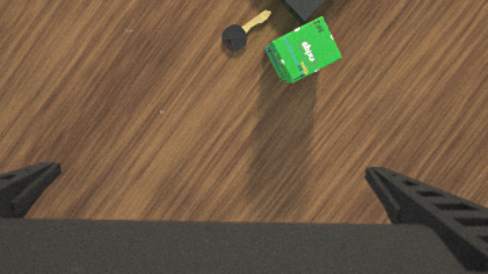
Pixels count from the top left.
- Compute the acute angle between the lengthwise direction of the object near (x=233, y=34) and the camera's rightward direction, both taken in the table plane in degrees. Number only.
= 36
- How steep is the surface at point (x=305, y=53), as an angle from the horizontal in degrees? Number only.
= 0
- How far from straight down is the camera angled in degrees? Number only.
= 9
